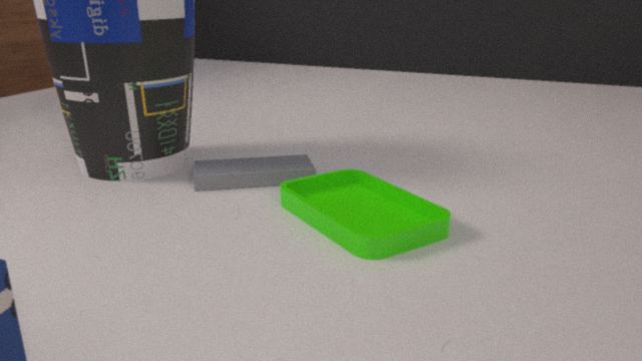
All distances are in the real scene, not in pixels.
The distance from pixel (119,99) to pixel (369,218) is 168 mm.
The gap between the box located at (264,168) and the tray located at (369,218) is 13 mm.
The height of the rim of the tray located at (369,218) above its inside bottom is 8 mm.
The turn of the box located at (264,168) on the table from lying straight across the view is 11°.
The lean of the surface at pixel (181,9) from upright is 4°.
